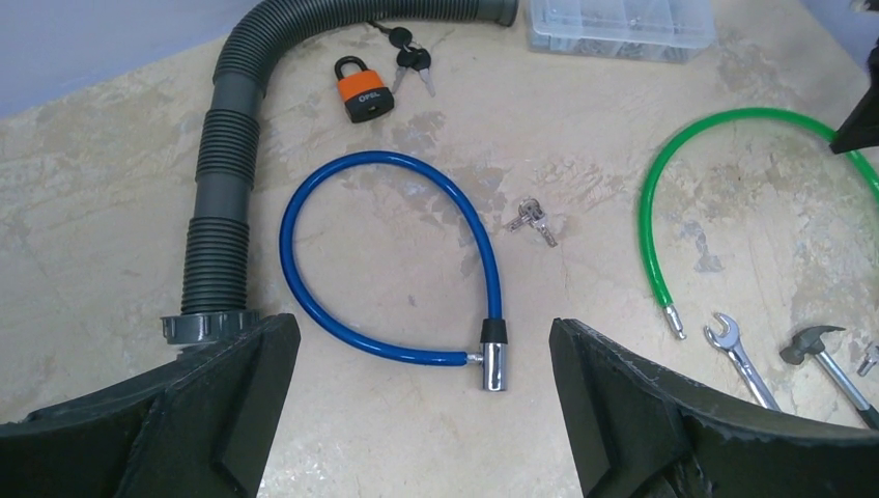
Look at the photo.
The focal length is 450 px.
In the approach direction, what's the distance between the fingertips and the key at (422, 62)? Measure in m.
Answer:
That'd be 0.38 m.
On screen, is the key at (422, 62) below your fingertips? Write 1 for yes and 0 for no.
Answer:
0.
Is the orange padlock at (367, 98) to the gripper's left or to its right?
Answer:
For the orange padlock at (367, 98), it's left.
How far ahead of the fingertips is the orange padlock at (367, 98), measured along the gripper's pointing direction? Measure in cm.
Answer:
31 cm ahead.
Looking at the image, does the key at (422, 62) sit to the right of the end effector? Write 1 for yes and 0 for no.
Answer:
0
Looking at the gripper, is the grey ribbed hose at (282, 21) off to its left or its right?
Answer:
Left for the grey ribbed hose at (282, 21).
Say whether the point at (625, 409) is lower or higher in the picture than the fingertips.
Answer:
In the picture, the point at (625, 409) appears lower than the fingertips.
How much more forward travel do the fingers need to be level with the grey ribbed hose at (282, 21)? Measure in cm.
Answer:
About 36 cm, forward only.
